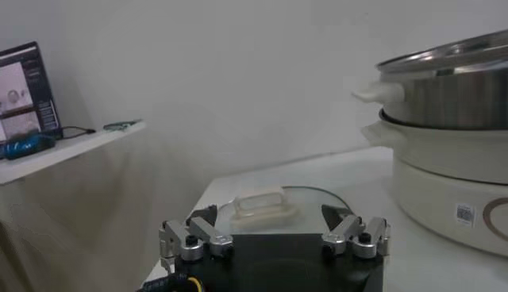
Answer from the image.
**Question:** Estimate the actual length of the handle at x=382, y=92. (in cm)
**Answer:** 6.7 cm.

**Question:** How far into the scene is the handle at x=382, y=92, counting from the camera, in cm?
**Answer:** 31.3 cm.

